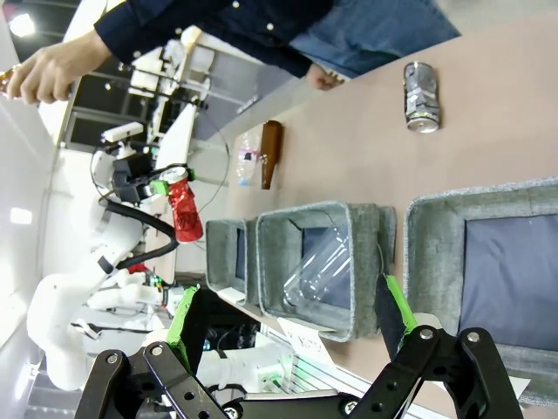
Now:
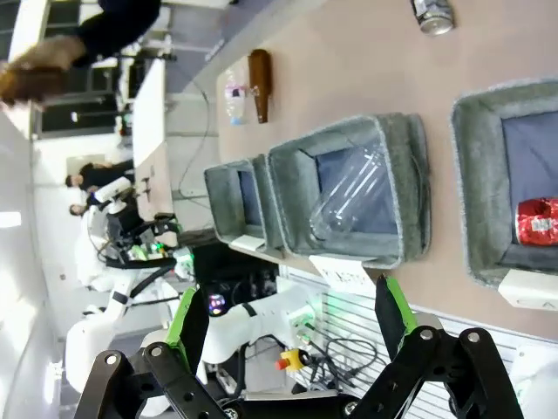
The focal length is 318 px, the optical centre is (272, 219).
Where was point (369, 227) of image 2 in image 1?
[336, 301]
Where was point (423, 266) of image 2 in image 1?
[375, 345]
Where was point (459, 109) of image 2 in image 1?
[417, 209]
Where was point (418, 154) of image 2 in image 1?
[387, 243]
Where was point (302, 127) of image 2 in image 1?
[298, 199]
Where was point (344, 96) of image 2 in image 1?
[337, 178]
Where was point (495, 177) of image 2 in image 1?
[449, 273]
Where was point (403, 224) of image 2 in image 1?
[356, 304]
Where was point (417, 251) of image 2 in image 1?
[370, 331]
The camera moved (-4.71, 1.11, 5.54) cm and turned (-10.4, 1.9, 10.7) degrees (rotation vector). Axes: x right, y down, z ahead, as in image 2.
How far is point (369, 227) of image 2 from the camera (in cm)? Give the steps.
Same point in image 1: (336, 301)
Lens distortion: small
Corrected for the turn = (336, 301) rotated by (10.4, -1.9, -10.7) degrees = (332, 230)
Disparity in x = 332 - 369 = -37 px
Pixels from centre = 332 - 272 = 60 px
Depth = (focal length * move right - pixels from centre * move ahead) / disparity = (318 * (-4.71) - 60 * 5.54) / (-37) = (-1497.78 - 332.4) / (-37) = -1830.18 / (-37) = 49.5 cm
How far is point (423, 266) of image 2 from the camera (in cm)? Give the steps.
Same point in image 1: (375, 345)
Lens distortion: too large to triangulate
Depth by eye ~ 42.0 cm
